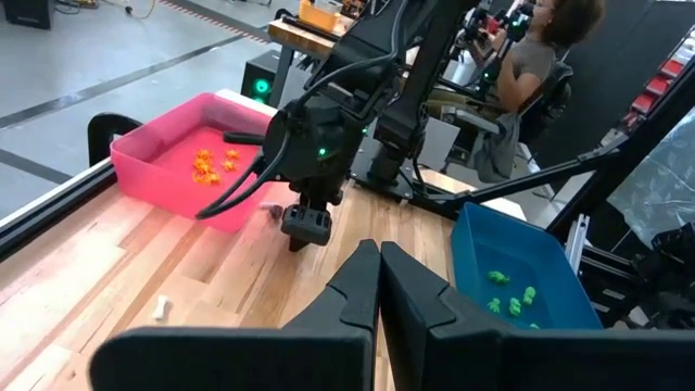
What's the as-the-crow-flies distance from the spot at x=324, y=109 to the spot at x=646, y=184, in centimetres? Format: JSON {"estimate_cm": 268.6}
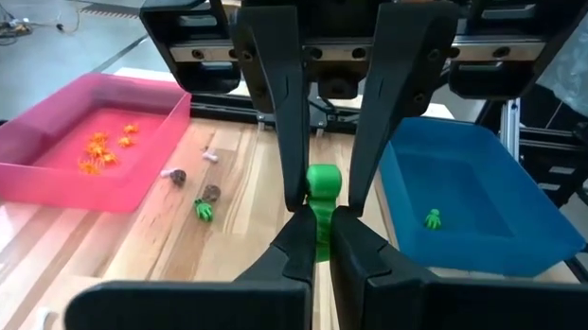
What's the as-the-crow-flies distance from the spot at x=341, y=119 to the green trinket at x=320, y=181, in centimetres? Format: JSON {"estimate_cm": 48.6}
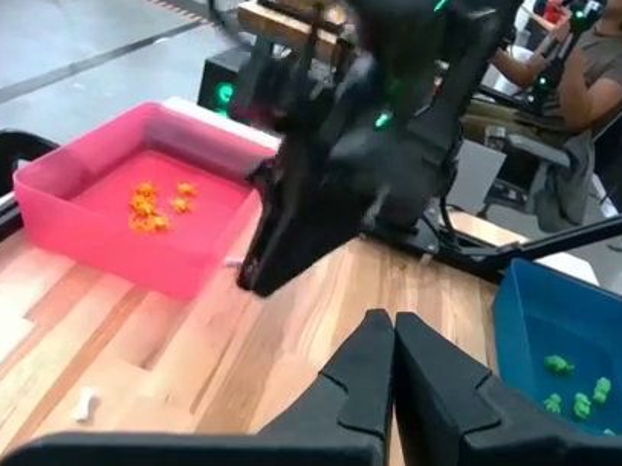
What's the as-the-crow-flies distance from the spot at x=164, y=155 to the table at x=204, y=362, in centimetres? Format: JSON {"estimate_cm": 34.7}
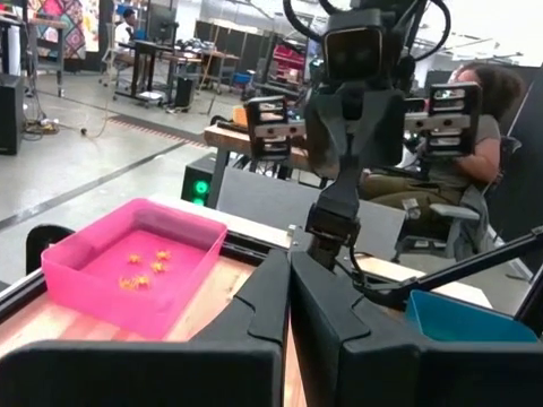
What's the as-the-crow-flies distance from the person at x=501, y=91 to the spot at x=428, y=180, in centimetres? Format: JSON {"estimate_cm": 49.4}
